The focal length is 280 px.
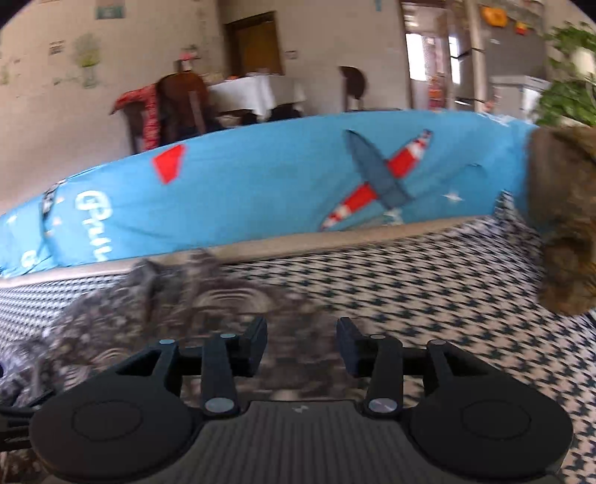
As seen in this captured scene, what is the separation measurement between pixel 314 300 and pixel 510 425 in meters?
0.24

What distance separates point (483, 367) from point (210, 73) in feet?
10.23

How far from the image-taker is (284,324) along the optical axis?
0.770 ft

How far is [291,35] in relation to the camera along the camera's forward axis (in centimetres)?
294.0

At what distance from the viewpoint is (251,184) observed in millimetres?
363

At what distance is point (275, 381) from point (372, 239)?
231mm

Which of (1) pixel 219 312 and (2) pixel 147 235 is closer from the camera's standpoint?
(1) pixel 219 312

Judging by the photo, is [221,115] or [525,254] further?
[221,115]

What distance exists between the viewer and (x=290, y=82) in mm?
1958

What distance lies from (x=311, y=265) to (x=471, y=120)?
12.59 inches

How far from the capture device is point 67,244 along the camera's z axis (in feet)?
1.30

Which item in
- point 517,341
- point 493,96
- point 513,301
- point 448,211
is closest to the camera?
point 517,341

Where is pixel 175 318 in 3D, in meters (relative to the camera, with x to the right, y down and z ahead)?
(-0.132, 0.063, 0.268)

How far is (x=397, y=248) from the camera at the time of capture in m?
0.34

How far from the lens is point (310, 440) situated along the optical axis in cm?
4.5

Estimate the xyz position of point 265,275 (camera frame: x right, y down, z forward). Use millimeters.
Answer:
(-42, 21, 330)

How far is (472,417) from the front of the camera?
1.74 inches

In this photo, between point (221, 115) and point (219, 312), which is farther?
point (221, 115)

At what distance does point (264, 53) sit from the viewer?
10.415ft

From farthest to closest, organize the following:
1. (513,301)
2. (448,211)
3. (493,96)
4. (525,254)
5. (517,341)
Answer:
1. (493,96)
2. (448,211)
3. (525,254)
4. (513,301)
5. (517,341)

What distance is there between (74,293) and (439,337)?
1.697ft

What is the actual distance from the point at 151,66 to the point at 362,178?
231.3cm

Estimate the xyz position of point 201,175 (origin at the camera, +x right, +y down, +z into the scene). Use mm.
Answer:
(-139, -116, 362)
